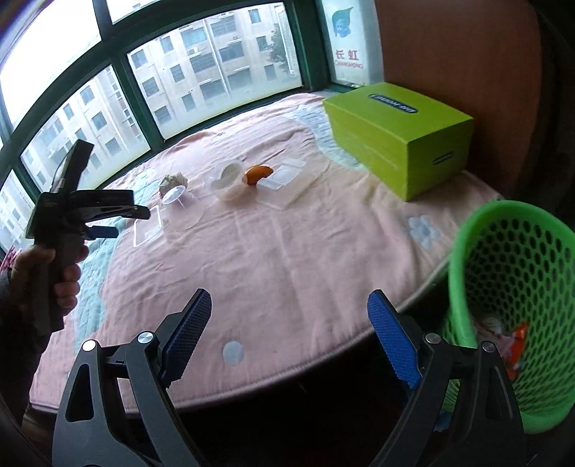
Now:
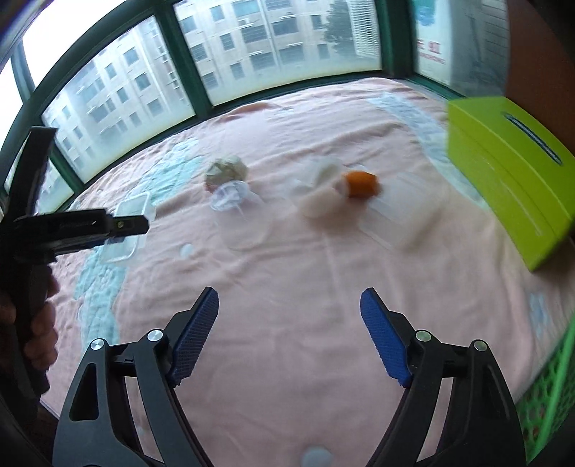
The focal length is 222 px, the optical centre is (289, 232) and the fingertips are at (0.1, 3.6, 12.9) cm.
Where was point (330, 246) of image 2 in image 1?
[237, 215]
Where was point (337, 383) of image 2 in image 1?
[240, 290]
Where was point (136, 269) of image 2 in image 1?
[116, 262]
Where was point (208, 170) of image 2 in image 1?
[160, 183]
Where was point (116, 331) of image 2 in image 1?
[102, 307]
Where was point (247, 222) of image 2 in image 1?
[188, 213]
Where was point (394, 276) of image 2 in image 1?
[276, 222]
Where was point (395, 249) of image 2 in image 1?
[279, 207]
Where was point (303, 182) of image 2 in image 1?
[215, 177]
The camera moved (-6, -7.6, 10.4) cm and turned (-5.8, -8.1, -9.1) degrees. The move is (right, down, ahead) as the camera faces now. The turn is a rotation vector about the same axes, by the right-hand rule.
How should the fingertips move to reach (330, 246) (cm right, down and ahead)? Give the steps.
Match in image 1: (237, 215)
Lens distortion: small
With the camera's turn undone = (237, 215) rotated by (5.8, 8.1, 9.1) degrees = (274, 187)
Parallax in y = 187 - 246 = -59 px
Pixels from centre = 187 - 232 = -45 px
Depth = (focal length * move down - pixels from centre * move ahead) / parallax = (222 * (-7.6) - (-45) * 10.4) / (-59) = (-1687.2 - (-468)) / (-59) = -1219.2 / (-59) = 20.7 cm
Right of the camera = (x - centre x) * depth / focal length = (330 - 289) * 20.7 / 222 = 3.8 cm
Down from the camera = (y - centre y) * depth / focal length = (246 - 232) * 20.7 / 222 = 1.3 cm
From the fingertips = (right, down, depth) - fingertips = (3.8, 1.3, 20.7) - (0.1, 3.6, 12.9) = (3.7, -2.3, 7.8) cm
Would the fingertips close on that exact spot? no
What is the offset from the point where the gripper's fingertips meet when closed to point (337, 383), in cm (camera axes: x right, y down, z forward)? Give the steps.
Match in image 1: (240, 290)
Lens distortion: too large to triangulate
Depth by eye: about 12.8 cm
Right of the camera: about 3.4 cm
Down from the camera: about 10.7 cm
From the fingertips = (right, down, depth) - fingertips = (3.4, 10.7, 12.8) - (0.1, 3.6, 12.9) = (3.3, 7.1, -0.1) cm
Would the fingertips close on that exact spot? no
